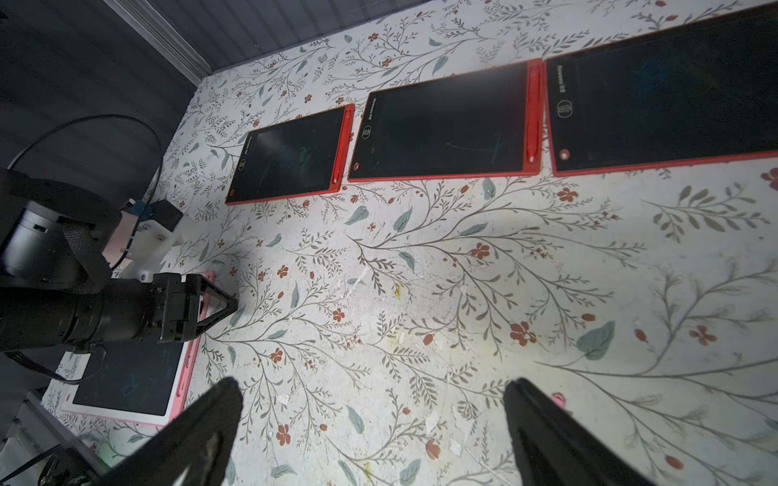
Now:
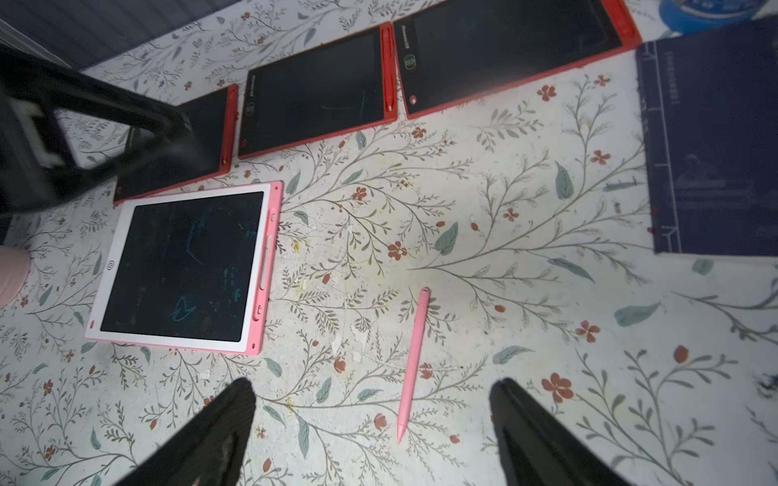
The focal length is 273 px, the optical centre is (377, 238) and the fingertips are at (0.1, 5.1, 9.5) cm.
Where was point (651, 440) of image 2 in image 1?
out of view
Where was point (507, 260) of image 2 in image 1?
[693, 398]
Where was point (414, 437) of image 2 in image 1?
out of view
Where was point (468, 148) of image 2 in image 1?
[639, 229]
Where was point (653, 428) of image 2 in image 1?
out of view
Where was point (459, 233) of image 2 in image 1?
[615, 337]
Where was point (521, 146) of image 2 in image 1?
[728, 244]
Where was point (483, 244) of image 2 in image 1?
[653, 363]
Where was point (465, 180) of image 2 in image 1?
[631, 269]
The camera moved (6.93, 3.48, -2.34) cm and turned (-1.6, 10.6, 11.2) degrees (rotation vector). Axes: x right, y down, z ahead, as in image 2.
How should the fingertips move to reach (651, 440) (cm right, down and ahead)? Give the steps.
Same point in image 1: out of view, so can't triangulate
Depth by eye: about 18.3 cm
Right of the camera: about 18.5 cm
Down from the camera: about 12.7 cm
From the fingertips = (right, down, depth) - fingertips = (18.5, 12.7, 18.3) - (0.1, 5.1, 9.5) = (18.4, 7.6, 8.8) cm
Between the fingers? no
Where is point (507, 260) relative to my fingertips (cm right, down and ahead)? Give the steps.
Same point in image 1: (693, 398)
Lens distortion: small
Without the rotation = (693, 398) rotated by (1.6, -10.6, -11.2) degrees = (611, 314)
Disparity in x = 611 - 507 = 104 px
Pixels from centre = 611 - 377 = 234 px
Depth = (focal length * move right - pixels from centre * move ahead) / disparity = (273 * 6.93 - 234 * (-2.34)) / 104 = (1891.89 - (-547.56)) / 104 = 2439.45 / 104 = 23.5 cm
Right of the camera = (x - centre x) * depth / focal length = (507 - 377) * 23.5 / 273 = 11.2 cm
Down from the camera = (y - centre y) * depth / focal length = (260 - 238) * 23.5 / 273 = 1.9 cm
From the fingertips = (right, down, depth) - fingertips = (11.2, 1.9, 23.5) - (0.1, 5.1, 9.5) = (11.1, -3.2, 14.0) cm
Between the fingers? no
